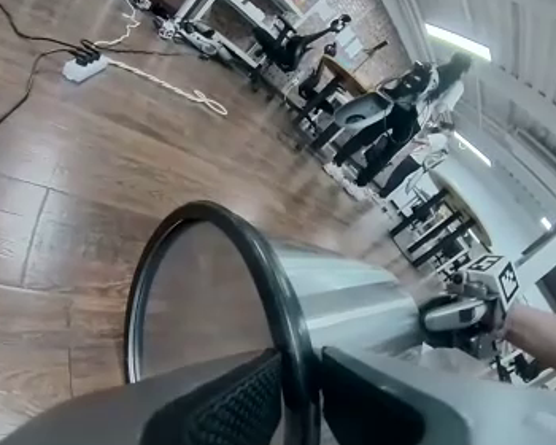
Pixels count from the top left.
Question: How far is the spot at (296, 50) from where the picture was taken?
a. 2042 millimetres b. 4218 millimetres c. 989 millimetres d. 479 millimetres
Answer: a

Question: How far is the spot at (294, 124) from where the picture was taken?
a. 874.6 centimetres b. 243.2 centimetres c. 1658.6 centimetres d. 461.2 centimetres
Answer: b

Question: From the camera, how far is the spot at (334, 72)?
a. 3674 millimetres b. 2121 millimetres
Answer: b

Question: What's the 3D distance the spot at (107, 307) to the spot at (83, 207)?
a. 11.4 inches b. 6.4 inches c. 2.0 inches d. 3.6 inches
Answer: b

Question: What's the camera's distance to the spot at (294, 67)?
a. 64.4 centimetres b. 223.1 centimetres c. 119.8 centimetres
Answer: b

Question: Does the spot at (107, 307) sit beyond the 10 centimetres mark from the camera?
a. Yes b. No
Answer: a

